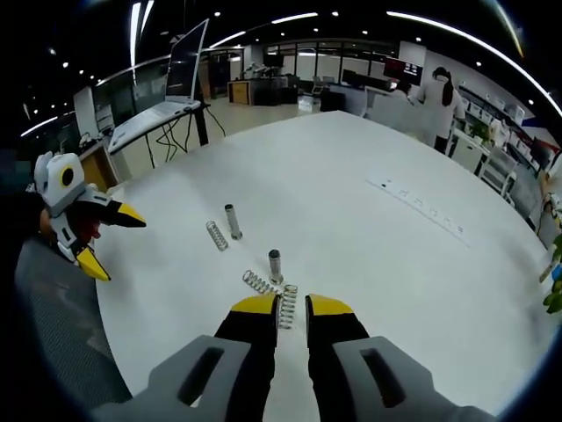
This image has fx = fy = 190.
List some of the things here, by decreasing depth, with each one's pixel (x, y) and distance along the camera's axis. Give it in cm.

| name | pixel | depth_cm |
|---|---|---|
| white chair | [318, 86] | 453.6 |
| black monitor | [276, 61] | 357.2 |
| white chair | [399, 114] | 85.8 |
| metal bolt | [236, 234] | 25.5 |
| metal spring | [218, 237] | 25.5 |
| metal spring | [262, 286] | 21.0 |
| metal bolt | [276, 277] | 20.4 |
| metal spring | [286, 309] | 19.1 |

